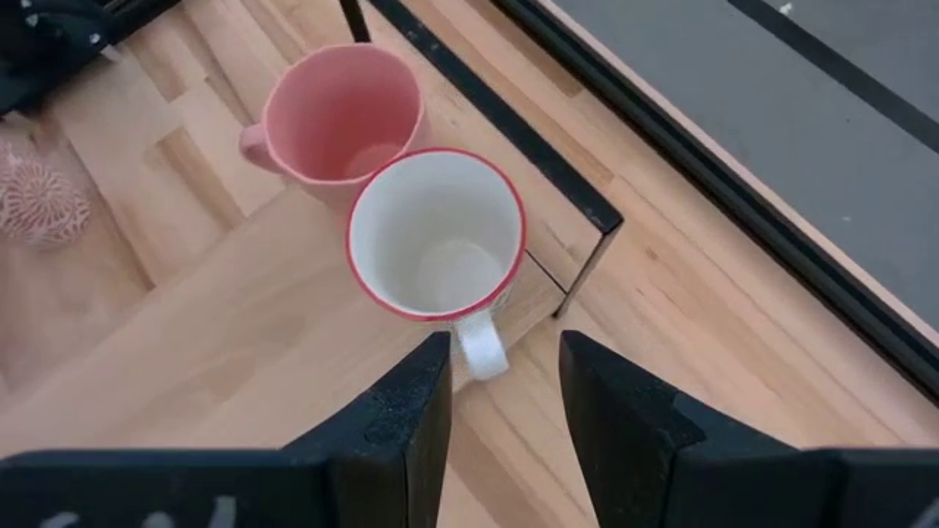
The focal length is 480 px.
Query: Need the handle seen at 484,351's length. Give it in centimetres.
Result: It comes to about 3.0 centimetres.
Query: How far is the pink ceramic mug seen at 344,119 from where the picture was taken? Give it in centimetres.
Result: 29.1 centimetres or so.
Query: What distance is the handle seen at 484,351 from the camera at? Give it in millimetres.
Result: Estimated at 213 millimetres.
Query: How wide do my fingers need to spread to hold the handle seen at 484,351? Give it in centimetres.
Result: About 1.7 centimetres across.
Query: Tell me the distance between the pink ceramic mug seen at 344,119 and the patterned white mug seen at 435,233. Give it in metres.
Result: Just about 0.094 metres.
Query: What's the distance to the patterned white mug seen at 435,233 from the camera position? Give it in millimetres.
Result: About 270 millimetres.
